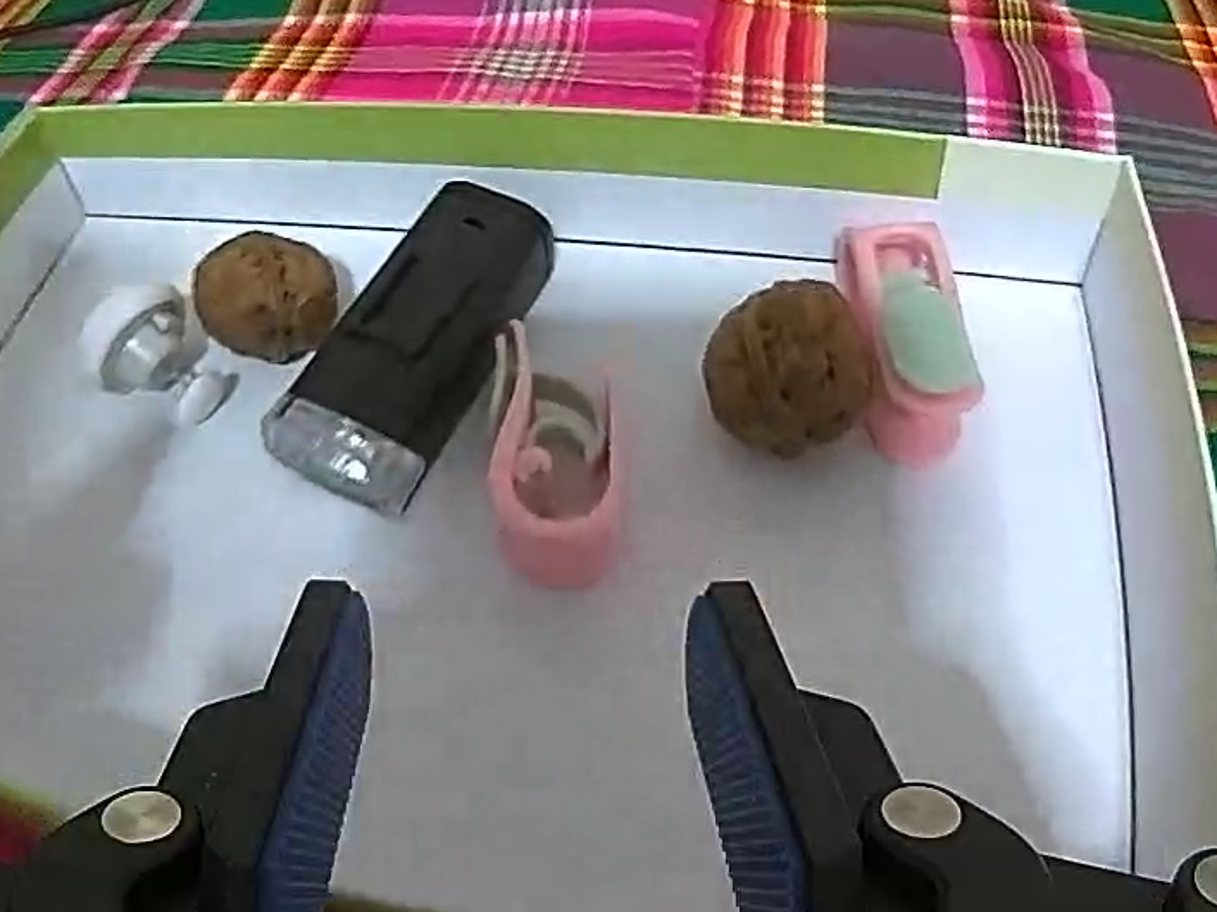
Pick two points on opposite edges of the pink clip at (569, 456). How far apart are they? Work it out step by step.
Actual size ≈ 2.0 cm
Edges: (492, 456), (612, 456)
Size in the image = 612 - 492 = 120 px
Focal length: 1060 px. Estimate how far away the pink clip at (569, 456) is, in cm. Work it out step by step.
Distance from the camera = focal length × actual size / size in the image = 1060 × 2.0 / 120 = 17.7 cm
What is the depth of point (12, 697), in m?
0.171
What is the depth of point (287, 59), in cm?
29.3
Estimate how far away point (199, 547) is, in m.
0.188
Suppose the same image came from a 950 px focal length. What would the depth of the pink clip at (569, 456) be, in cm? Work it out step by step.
Distance from the camera = focal length × actual size / size in the image = 950 × 2.0 / 120 = 15.8 cm
